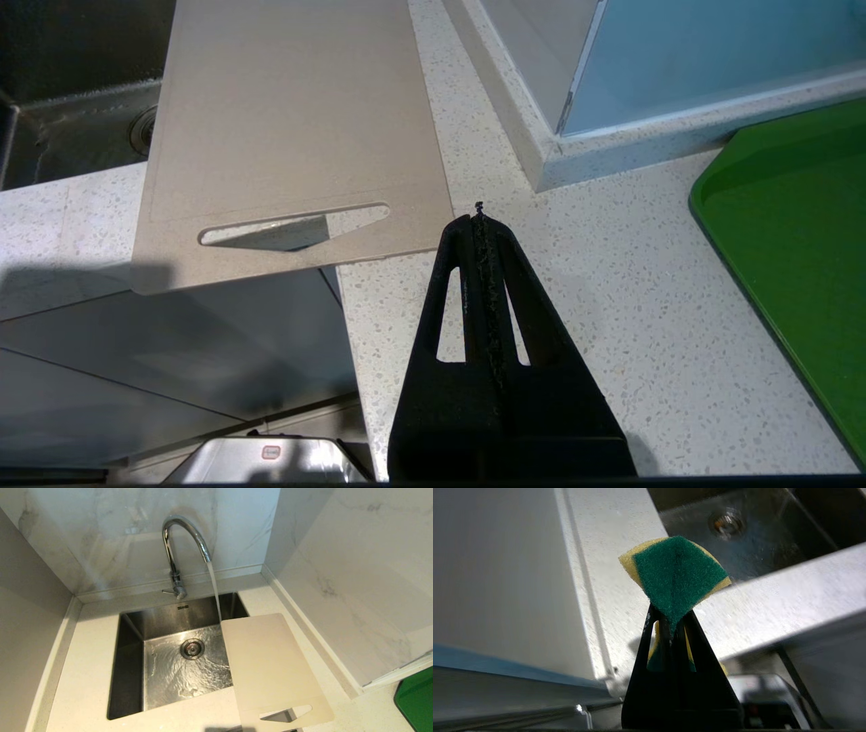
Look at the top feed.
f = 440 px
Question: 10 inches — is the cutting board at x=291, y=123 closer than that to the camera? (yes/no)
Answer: no

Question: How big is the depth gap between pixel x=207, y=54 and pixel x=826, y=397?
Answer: ~7.9 inches

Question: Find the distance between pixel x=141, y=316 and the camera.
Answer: ~16.2 inches

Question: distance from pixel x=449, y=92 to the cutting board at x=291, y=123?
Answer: ~6.2 inches

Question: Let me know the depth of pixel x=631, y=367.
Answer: ~11.1 inches

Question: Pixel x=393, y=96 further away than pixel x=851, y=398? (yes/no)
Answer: yes

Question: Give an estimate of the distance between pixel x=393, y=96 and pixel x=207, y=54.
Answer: ~8.5 inches

